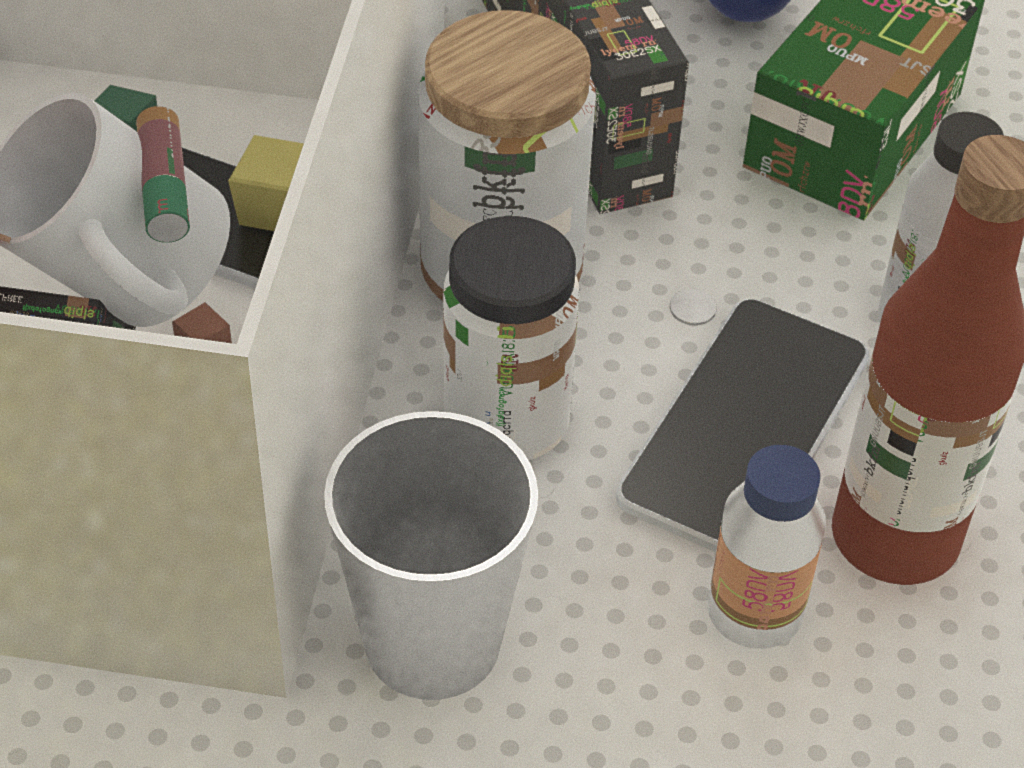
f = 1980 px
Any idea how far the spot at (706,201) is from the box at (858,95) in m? About 0.099 m, straight-line.
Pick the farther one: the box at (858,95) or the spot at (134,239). the box at (858,95)
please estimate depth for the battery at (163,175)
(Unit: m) The depth is 0.829 m.
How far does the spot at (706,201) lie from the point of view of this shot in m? About 1.054 m from the camera.
